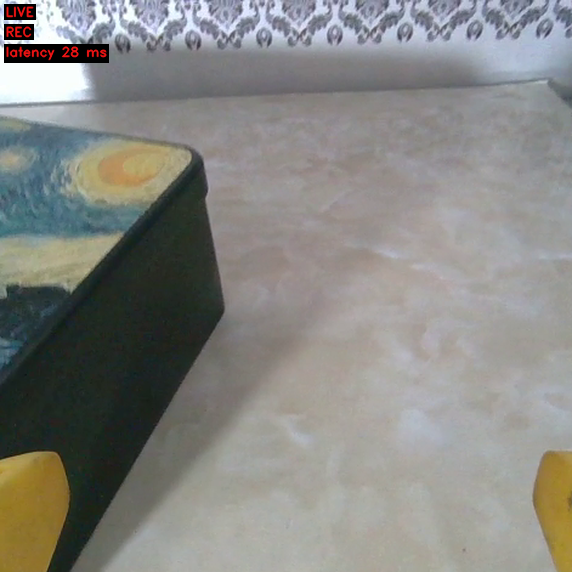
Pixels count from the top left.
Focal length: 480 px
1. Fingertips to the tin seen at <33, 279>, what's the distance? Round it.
10 cm
